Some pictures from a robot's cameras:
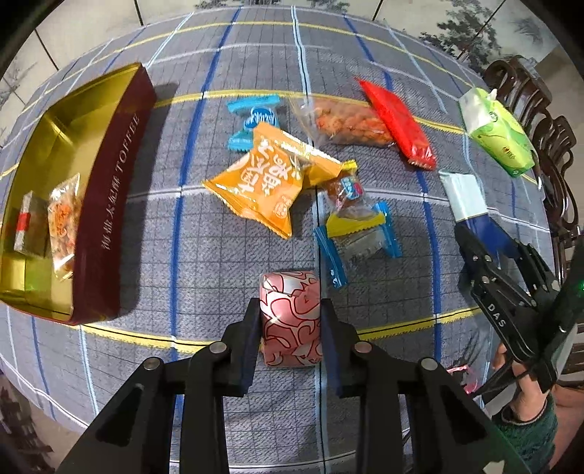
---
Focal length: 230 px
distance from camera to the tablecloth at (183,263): 5.6 inches
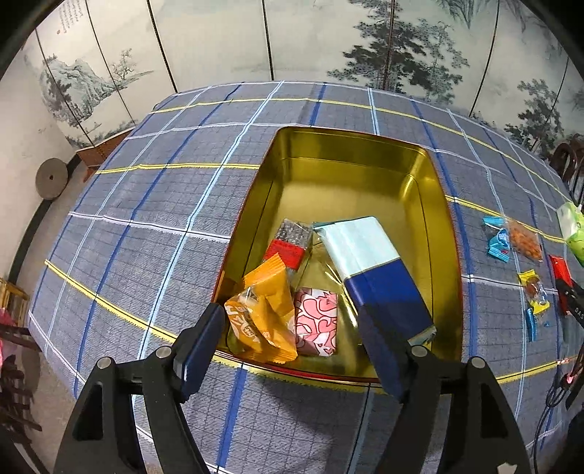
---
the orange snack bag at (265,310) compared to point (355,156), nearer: the orange snack bag at (265,310)
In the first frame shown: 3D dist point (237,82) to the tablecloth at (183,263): 7.2 inches
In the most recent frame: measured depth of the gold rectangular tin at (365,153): 9.4 inches
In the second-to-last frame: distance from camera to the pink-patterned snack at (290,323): 4.2 inches
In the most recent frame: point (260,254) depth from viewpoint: 8.1 inches
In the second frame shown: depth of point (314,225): 7.0 inches
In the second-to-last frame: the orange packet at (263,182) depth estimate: 5.2 inches
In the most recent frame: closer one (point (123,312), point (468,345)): point (468,345)
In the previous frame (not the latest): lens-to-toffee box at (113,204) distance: 4.9 inches
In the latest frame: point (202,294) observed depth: 7.5 inches
